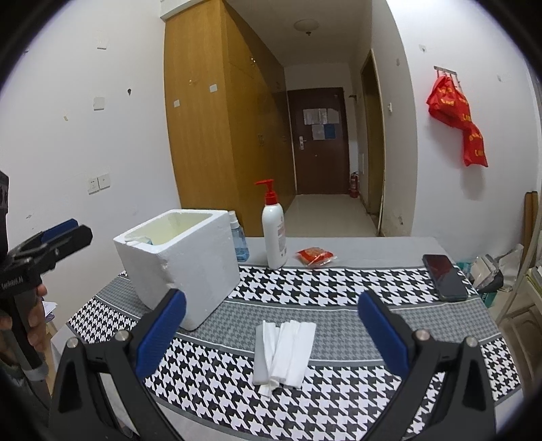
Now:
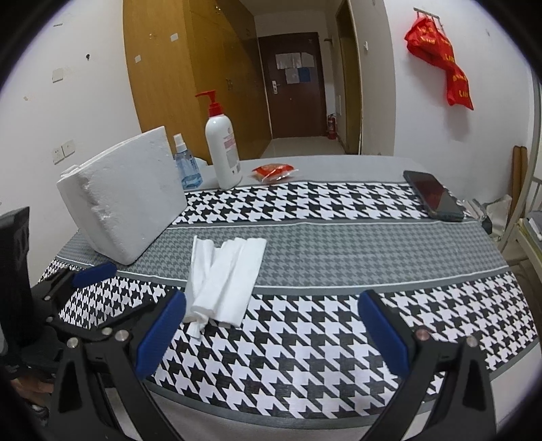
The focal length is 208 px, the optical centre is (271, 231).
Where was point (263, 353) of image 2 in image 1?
[317, 405]
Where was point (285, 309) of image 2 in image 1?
[332, 376]
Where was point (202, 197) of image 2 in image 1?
[252, 274]
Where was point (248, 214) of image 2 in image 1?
[298, 298]
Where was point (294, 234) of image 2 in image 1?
[337, 319]
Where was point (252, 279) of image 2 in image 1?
[307, 355]
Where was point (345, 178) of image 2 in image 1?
[375, 265]
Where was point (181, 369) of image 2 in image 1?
[254, 418]
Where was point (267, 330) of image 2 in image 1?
[319, 390]
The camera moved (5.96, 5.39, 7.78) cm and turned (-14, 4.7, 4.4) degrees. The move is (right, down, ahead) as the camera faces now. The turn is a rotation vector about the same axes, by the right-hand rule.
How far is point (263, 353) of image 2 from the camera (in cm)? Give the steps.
In image 1: (317, 405)
Lens distortion: too large to triangulate
Depth by eye ≈ 15.2 cm
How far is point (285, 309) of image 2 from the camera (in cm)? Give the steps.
In image 1: (332, 376)
Lens distortion: too large to triangulate
Depth by eye ≈ 18.5 cm
